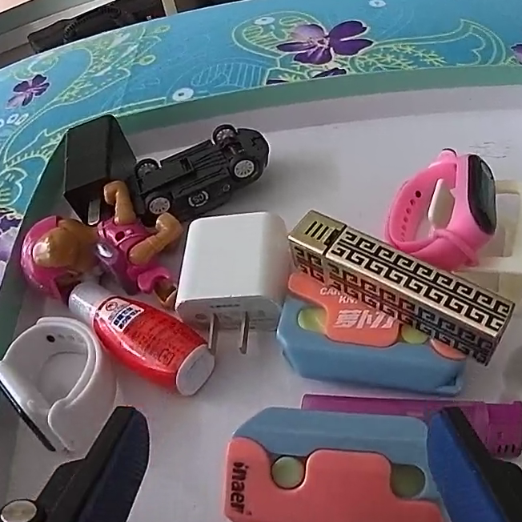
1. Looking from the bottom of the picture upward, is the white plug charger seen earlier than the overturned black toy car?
yes
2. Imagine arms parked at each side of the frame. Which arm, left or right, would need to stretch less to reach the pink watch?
right
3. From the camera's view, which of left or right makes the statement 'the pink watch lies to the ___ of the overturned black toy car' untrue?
left
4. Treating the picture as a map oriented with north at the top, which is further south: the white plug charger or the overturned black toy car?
the white plug charger
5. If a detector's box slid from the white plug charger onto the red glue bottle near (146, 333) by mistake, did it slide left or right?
left
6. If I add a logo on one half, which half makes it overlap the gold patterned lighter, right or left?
right
